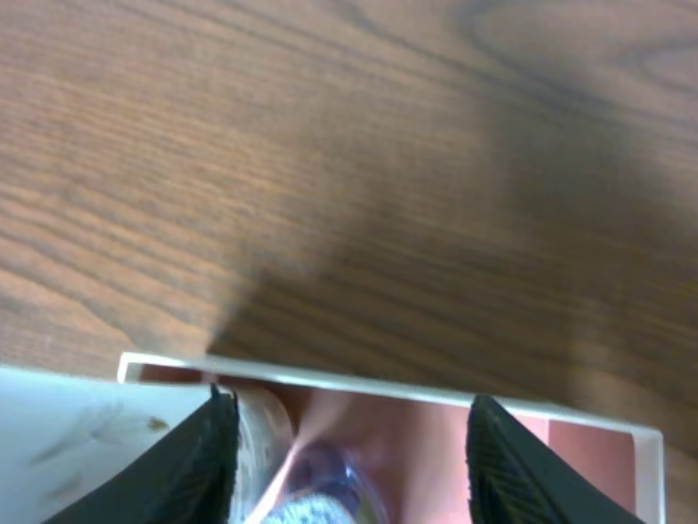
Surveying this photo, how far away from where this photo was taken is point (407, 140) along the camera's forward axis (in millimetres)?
284

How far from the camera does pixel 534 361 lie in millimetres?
257

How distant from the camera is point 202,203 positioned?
0.904 feet

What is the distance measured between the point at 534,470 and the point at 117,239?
26.4 centimetres

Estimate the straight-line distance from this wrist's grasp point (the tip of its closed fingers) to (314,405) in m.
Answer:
0.162

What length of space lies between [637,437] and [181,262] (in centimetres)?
26.6

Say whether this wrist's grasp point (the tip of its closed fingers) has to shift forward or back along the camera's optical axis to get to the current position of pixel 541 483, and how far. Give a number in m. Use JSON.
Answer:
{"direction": "back", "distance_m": 0.033}

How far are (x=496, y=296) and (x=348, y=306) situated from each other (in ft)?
0.273

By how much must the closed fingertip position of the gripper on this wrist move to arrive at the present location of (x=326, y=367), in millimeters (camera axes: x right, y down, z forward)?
(-13, 23, 161)

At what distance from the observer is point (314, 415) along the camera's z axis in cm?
25.0

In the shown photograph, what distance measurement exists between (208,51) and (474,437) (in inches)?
11.32

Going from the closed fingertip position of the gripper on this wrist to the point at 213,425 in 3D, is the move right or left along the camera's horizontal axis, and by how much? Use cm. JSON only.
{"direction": "left", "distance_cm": 2.3}

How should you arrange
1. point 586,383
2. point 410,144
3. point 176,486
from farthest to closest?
point 410,144, point 586,383, point 176,486

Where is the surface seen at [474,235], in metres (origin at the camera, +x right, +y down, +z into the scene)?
(0.073, -0.015, 0.272)

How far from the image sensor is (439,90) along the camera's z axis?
0.291 metres

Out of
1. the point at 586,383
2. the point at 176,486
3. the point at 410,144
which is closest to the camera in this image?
the point at 176,486

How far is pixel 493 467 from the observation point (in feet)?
0.259

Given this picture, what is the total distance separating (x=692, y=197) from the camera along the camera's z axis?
0.276 meters

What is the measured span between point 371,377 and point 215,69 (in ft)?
0.688

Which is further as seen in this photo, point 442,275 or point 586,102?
point 586,102

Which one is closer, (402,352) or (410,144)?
(402,352)

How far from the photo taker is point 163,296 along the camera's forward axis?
0.264m

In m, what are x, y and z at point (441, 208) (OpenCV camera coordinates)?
(0.054, -0.031, 0.275)

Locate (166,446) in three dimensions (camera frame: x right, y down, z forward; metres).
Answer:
(-0.027, 0.027, 0.070)

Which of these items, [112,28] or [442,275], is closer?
[442,275]

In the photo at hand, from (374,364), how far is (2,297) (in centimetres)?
21.2

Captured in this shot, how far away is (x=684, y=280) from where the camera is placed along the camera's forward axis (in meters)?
0.266
